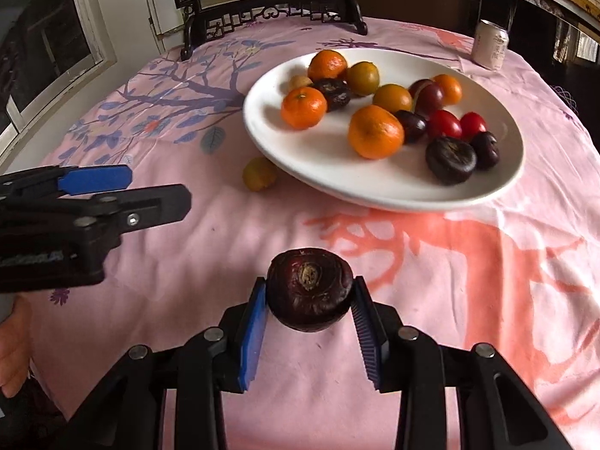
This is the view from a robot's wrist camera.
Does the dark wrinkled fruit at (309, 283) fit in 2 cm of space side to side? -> no
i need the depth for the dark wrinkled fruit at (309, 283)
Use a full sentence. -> Measured from the camera, the dark wrinkled fruit at (309, 283) is 11.1 cm away.
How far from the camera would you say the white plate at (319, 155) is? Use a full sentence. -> The white plate at (319, 155) sits 20.1 cm from the camera.
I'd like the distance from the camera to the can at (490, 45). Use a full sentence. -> Seen from the camera, the can at (490, 45) lies at a depth of 30.7 cm.
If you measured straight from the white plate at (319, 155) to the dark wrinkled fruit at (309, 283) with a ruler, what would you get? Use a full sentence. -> The real-world distance between the white plate at (319, 155) and the dark wrinkled fruit at (309, 283) is approximately 11.8 cm.
